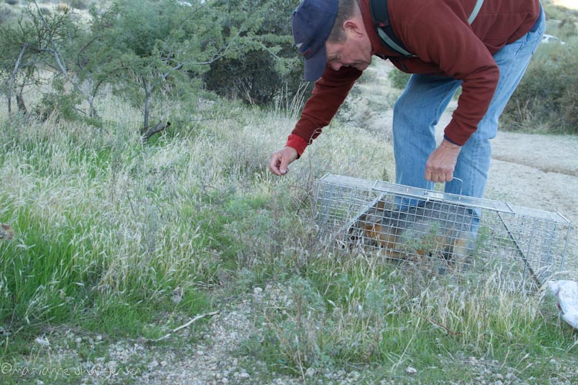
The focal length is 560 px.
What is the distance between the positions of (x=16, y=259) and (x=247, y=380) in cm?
123

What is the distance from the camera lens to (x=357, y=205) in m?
3.40

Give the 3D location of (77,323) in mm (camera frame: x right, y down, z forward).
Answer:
(-907, 560, 2389)

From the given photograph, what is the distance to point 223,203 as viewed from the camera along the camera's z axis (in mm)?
3742

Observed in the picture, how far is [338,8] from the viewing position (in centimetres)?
253

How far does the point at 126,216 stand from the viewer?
295 cm

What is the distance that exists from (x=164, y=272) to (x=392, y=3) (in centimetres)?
165

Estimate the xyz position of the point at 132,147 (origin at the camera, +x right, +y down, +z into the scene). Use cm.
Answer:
(-129, -37, 459)

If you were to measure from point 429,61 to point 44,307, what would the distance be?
2038 mm

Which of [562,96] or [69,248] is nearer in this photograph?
[69,248]

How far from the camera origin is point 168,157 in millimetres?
4570

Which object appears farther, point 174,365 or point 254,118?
point 254,118

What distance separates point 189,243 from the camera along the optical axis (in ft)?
9.67

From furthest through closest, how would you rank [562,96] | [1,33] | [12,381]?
[562,96] > [1,33] > [12,381]

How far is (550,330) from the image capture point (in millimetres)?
2611

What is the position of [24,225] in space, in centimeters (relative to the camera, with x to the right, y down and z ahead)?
(-134, 17, 283)

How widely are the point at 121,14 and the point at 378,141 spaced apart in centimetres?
379

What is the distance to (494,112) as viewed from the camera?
3.07 m

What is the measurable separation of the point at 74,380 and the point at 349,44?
184 centimetres

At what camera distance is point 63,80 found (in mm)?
5449

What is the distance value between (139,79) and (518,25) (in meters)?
4.24

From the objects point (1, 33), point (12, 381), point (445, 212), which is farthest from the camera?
point (1, 33)

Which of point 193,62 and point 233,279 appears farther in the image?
point 193,62
